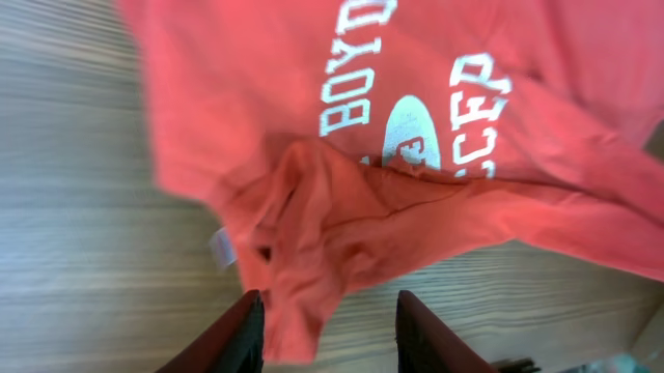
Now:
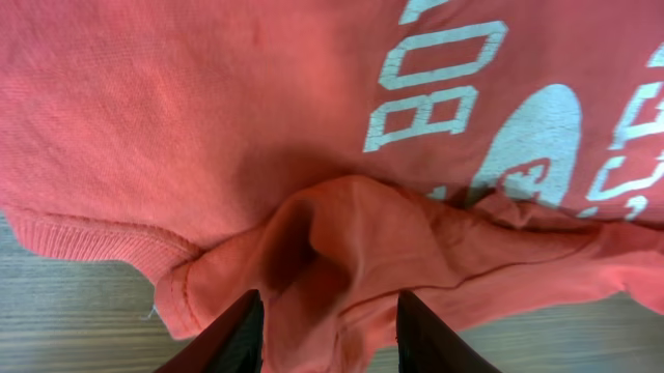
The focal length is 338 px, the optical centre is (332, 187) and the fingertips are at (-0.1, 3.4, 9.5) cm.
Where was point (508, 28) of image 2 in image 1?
[375, 70]
